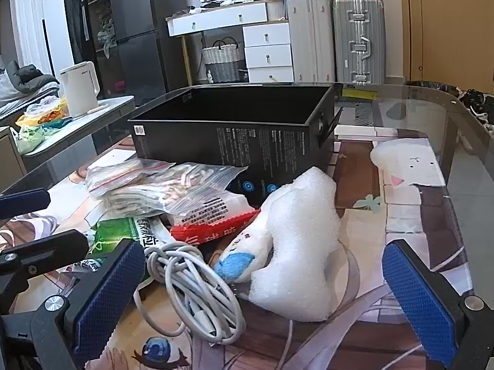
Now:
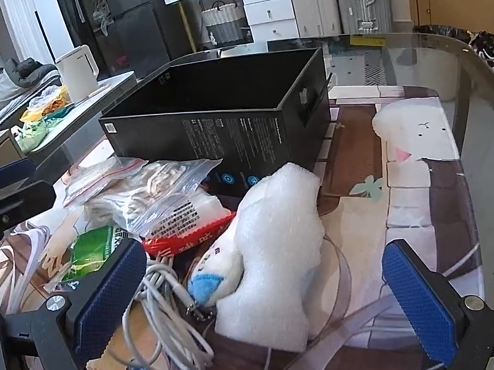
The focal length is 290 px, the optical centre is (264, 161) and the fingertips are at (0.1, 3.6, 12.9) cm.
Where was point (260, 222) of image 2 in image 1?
[293, 208]
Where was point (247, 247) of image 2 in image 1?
[279, 230]
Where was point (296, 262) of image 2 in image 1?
[319, 245]
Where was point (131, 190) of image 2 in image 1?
[163, 182]
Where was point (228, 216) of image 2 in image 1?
[253, 212]
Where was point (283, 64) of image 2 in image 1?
[301, 95]
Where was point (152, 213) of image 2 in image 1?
[185, 202]
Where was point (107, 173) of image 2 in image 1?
[134, 169]
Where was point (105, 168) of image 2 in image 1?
[126, 167]
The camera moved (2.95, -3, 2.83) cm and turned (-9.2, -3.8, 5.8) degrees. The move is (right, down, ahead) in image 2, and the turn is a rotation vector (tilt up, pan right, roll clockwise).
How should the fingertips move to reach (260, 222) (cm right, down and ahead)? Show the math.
Same point in image 1: (293, 208)
Lens distortion: small
With the camera's turn undone = (293, 208) rotated by (9.2, 3.8, -5.8) degrees = (314, 157)
Parallax in y = 157 - 222 = -65 px
Pixels from centre = 157 - 161 = -4 px
Depth = (focal length × move down - pixels from centre × move ahead) / parallax = (290 × (-3) - (-4) × 2.83) / (-65) = (-870 - (-11.32)) / (-65) = -858.68 / (-65) = 13.2 cm
Right of the camera = (x - centre x) × depth / focal length = (260 - 264) × 13.2 / 290 = -0.2 cm
Down from the camera = (y - centre y) × depth / focal length = (222 - 161) × 13.2 / 290 = 2.8 cm
From the fingertips = (right, down, depth) - fingertips = (-0.2, 2.8, 13.2) - (0.1, 3.6, 12.9) = (-0.3, -0.8, 0.3) cm
Between the fingers? yes
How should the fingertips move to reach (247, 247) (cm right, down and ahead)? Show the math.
Same point in image 1: (279, 230)
Lens distortion: small
With the camera's turn undone = (279, 230) rotated by (9.2, 3.8, -5.8) degrees = (302, 180)
Parallax in y = 180 - 247 = -67 px
Pixels from centre = 180 - 161 = 19 px
Depth = (focal length × move down - pixels from centre × move ahead) / parallax = (290 × (-3) - 19 × 2.83) / (-67) = (-870 - 53.77) / (-67) = -923.77 / (-67) = 13.8 cm
Right of the camera = (x - centre x) × depth / focal length = (247 - 264) × 13.8 / 290 = -0.8 cm
Down from the camera = (y - centre y) × depth / focal length = (247 - 161) × 13.8 / 290 = 4.1 cm
From the fingertips = (right, down, depth) - fingertips = (-0.8, 4.1, 13.8) - (0.1, 3.6, 12.9) = (-0.9, 0.5, 0.9) cm
Between the fingers? maybe
